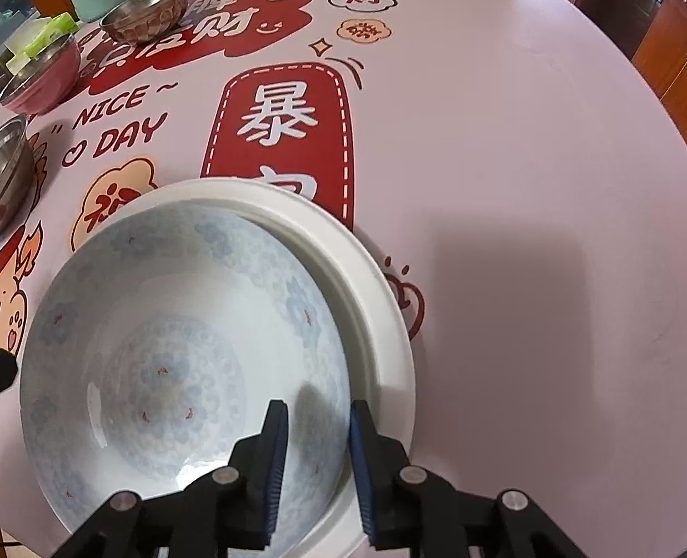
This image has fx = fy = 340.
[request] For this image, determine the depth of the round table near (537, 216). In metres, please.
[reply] Somewhere near 0.185 metres.
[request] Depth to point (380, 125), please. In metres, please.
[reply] It's 0.210 metres away.
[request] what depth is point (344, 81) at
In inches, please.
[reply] The camera is 9.0 inches from point (344, 81).
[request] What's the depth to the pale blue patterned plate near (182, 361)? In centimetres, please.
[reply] That's 14.5 centimetres.
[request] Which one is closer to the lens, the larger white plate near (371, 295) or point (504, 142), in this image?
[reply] The closer one is the larger white plate near (371, 295).
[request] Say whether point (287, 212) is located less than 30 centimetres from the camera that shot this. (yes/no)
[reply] Yes.
